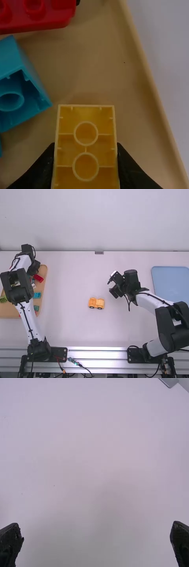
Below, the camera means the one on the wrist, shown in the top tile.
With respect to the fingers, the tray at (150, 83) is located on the right.
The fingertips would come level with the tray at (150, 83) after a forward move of 0.025 meters.
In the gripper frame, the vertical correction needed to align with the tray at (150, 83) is 0.036 meters up.
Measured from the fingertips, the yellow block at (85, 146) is 0.017 meters away.
